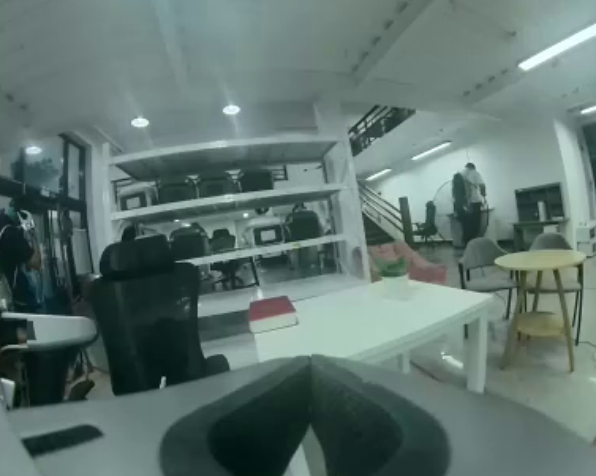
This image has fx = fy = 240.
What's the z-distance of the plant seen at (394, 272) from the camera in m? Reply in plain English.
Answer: By my estimate, the plant seen at (394, 272) is 0.84m from the camera.
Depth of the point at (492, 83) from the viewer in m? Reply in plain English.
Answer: In this image, the depth of the point at (492, 83) is roughly 2.38m.
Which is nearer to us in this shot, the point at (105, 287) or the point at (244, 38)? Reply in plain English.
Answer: Of the two, the point at (105, 287) and the point at (244, 38), the one nearest the camera is the point at (105, 287).
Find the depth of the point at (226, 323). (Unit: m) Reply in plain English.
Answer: The point at (226, 323) has a depth from the camera of 2.18m.
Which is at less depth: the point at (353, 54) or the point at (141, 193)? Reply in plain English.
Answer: Of the point at (353, 54) and the point at (141, 193), the camera is closer to the point at (141, 193).
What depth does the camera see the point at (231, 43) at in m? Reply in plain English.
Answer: The distance between the lens and the point at (231, 43) is 1.76m.
